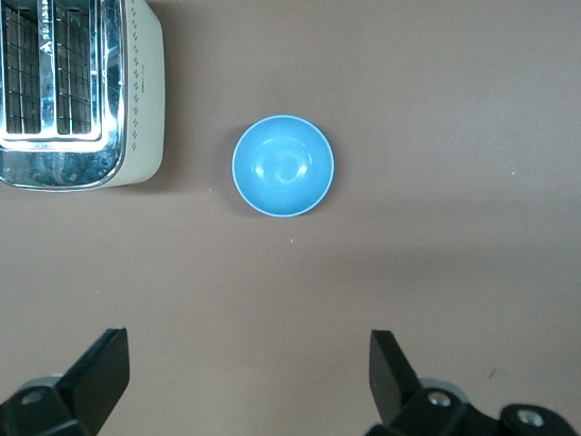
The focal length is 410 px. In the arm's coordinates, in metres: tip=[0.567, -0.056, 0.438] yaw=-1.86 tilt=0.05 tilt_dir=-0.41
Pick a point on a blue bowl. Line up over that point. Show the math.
Blue bowl: pixel (282, 163)
Spot straight below the gripper: (266, 230)
Error right in the picture ~ 0.025 m
Error up in the picture ~ 0.096 m
Picture right, in the arm's axes = (cos(yaw), sin(yaw)) = (cos(-1.86), sin(-1.86)) = (-0.285, -0.958)
Picture up, in the arm's axes = (-sin(yaw), cos(yaw)) = (0.958, -0.285)
Move = error right * picture right + error up * picture up = 0.025 * (-0.285, -0.958) + 0.096 * (0.958, -0.285) = (0.085, -0.051) m
Goal = tip + move = (0.567, -0.056) + (0.085, -0.051) = (0.652, -0.107) m
Distance to move = sqrt(0.085**2 + (-0.051)**2) = 0.099 m
Lined up already (within 0.02 m)? 0.099 >= 0.02, so no
